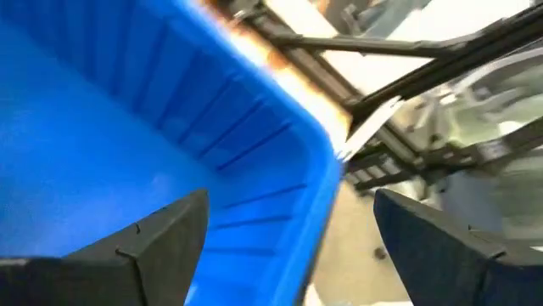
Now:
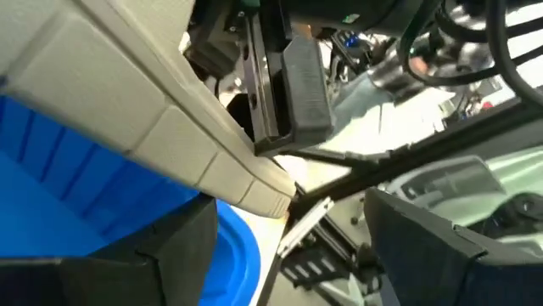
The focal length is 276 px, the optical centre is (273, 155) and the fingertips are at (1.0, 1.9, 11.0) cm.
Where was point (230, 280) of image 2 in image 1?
[309, 176]
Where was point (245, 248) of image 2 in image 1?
[320, 145]
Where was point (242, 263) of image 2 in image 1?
[319, 159]
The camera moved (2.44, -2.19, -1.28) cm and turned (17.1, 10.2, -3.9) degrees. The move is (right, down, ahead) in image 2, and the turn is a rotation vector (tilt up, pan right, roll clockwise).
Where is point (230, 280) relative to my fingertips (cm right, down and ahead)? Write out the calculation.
Same point in image 1: (309, 176)
Lens distortion: small
Without the rotation = (309, 176) rotated by (-17.1, -10.2, 3.9) degrees = (256, 264)
Shift in x = 256 − 230 = 26 px
Pixels from centre = 256 − 273 = -17 px
Depth = (focal length × move right − pixels from centre × move ahead) ÷ shift = (276 × 2.44 − (-17) × (-1.28)) ÷ 26 = (673.44 − 21.76) ÷ 26 = 651.68 ÷ 26 = 25.1 cm
Right of the camera = (x − centre x) × depth ÷ focal length = (230 − 273) × 25.1 ÷ 276 = -3.9 cm
Down from the camera = (y − centre y) × depth ÷ focal length = (280 − 155) × 25.1 ÷ 276 = 11.4 cm
Offset = (right, down, depth) − fingertips = (-3.9, 11.4, 25.1) − (1.0, 1.9, 11.0) = (-4.9, 9.5, 14.1) cm
Would closing now pinch that exact spot? no
